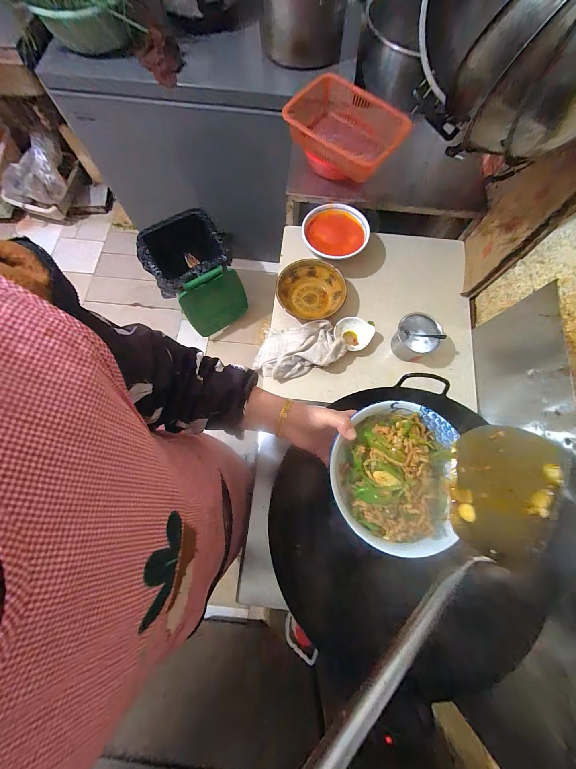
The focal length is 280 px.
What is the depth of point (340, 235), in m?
0.805
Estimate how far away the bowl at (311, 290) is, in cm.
85.4
